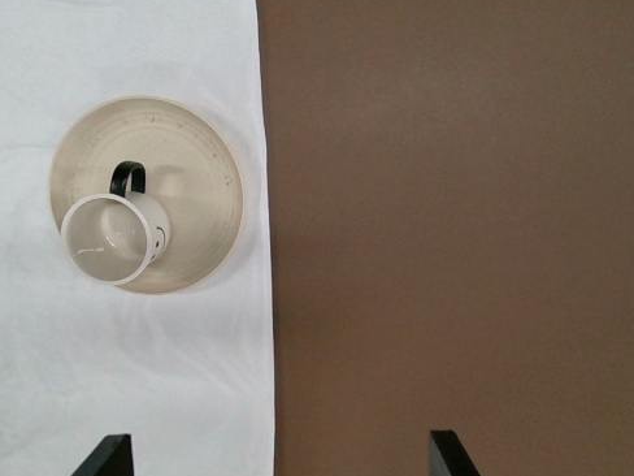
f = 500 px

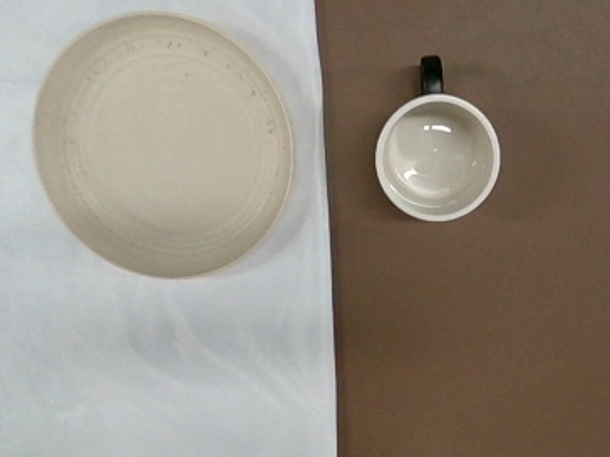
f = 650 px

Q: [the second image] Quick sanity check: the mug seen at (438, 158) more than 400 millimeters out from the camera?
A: yes
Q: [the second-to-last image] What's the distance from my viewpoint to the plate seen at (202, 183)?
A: roughly 587 millimeters
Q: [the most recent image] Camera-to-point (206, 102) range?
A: roughly 587 millimeters
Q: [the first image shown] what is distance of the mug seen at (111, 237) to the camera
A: roughly 597 millimeters
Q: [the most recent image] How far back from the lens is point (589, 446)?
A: roughly 593 millimeters
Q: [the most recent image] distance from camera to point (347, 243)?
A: roughly 599 millimeters
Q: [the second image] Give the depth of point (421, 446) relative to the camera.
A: roughly 621 millimeters
